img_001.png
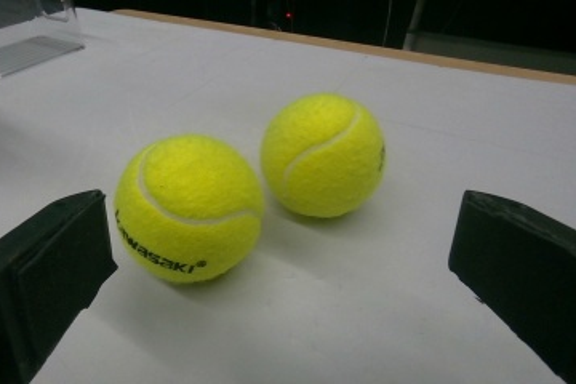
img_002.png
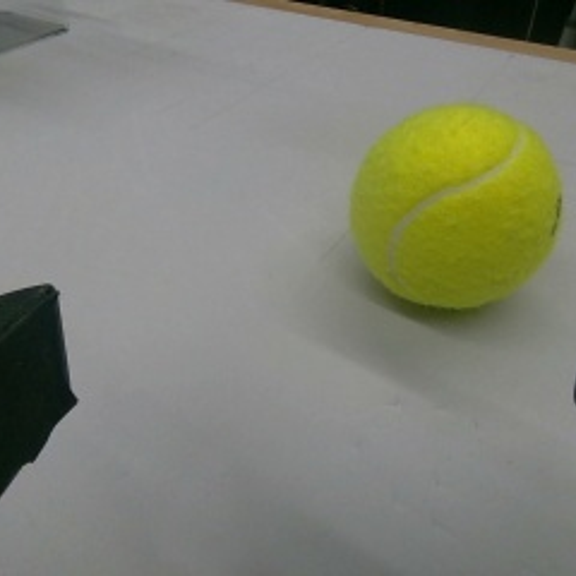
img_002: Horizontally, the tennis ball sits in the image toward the right.
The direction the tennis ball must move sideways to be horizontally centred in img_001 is right.
